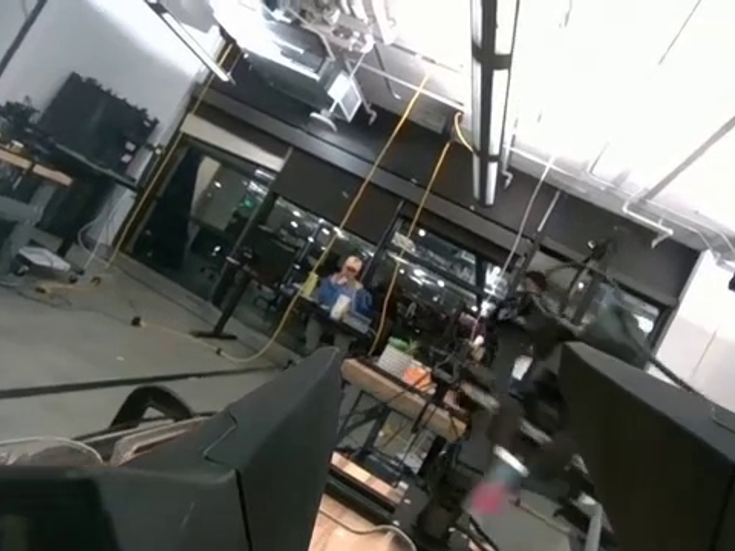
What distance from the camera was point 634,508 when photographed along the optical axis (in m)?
0.074

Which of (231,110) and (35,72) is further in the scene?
(231,110)

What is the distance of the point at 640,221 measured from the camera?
420.8cm

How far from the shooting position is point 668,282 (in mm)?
4194

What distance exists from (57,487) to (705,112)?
3531mm

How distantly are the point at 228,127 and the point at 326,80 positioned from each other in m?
1.294

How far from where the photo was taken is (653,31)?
7.892 feet

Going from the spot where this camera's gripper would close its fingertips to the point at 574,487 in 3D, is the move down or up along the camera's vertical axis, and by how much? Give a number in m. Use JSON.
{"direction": "down", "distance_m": 0.175}

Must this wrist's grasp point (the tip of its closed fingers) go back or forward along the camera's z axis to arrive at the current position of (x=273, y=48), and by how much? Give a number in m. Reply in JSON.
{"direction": "forward", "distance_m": 4.027}

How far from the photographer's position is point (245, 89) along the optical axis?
4988 millimetres

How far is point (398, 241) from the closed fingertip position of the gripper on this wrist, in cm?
451.7

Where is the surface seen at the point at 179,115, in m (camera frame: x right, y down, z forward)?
(-1.777, -1.525, 4.862)

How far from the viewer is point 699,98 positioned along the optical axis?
2.709 meters

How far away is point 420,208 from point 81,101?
2.886m

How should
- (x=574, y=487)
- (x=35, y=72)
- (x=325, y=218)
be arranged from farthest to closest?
1. (x=325, y=218)
2. (x=35, y=72)
3. (x=574, y=487)

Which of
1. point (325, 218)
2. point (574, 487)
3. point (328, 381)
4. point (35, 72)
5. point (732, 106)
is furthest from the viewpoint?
point (325, 218)

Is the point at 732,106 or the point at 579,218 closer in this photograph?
the point at 732,106

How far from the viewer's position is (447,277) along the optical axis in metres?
4.506

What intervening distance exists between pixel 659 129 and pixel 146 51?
4.138 metres

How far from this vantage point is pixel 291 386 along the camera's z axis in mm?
84

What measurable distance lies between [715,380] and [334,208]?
3.570 meters

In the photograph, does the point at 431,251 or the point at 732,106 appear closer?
the point at 732,106

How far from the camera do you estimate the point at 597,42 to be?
2.666 meters

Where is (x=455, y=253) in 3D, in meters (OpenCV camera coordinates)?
(0.819, -0.204, 4.537)

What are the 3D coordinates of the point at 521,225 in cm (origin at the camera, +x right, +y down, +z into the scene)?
(142.0, -45.7, 447.5)

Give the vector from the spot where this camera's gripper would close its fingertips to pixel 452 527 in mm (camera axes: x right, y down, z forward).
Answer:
(111, 359, 624)

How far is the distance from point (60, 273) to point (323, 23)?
8.461 feet
